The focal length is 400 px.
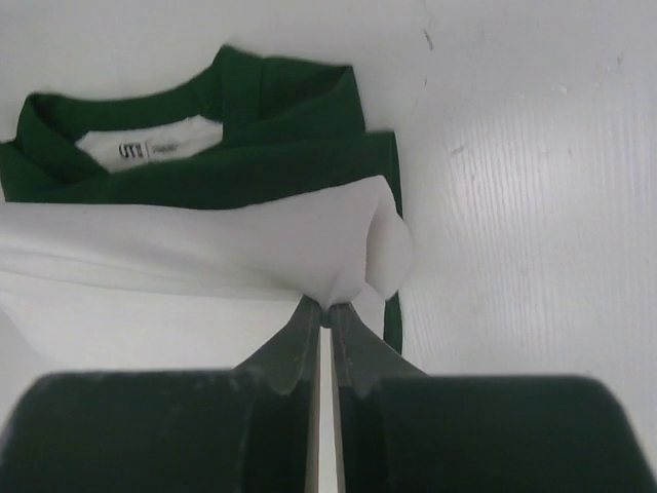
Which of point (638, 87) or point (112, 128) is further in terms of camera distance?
point (112, 128)

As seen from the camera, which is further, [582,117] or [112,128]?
[112,128]

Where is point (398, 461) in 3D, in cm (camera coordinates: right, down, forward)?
(0.5, 1.5, 2.8)

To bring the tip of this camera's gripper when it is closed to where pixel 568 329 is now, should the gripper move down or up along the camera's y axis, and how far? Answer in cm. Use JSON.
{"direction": "down", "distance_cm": 3.6}

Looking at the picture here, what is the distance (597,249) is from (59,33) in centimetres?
42.2

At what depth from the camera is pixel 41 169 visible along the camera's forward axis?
0.312 m

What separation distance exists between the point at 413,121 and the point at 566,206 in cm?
11.1

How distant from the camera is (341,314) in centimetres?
11.3

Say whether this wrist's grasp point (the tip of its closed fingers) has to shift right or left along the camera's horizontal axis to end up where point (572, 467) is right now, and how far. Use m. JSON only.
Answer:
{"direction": "right", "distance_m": 0.018}

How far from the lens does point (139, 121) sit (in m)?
0.305

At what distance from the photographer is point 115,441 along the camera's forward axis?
2.9 cm

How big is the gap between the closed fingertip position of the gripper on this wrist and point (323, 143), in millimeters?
147

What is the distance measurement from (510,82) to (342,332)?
0.217m

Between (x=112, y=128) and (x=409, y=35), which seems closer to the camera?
(x=409, y=35)

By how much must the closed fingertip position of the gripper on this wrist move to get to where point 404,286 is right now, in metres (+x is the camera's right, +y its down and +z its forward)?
(0.054, 0.008, 0.134)

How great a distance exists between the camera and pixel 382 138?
257 millimetres

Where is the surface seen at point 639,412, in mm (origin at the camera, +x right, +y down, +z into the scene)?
(216, 114, 275)

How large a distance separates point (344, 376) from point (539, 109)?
9.32 inches

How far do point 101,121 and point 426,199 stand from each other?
260 millimetres

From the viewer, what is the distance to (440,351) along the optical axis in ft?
0.955

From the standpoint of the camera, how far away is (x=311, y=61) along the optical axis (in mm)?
266

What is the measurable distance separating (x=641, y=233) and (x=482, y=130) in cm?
11.8

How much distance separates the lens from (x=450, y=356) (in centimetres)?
29.1

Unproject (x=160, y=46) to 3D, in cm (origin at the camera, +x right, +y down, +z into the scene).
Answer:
(-12.7, -15.1, 29.1)

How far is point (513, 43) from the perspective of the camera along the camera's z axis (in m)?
0.236
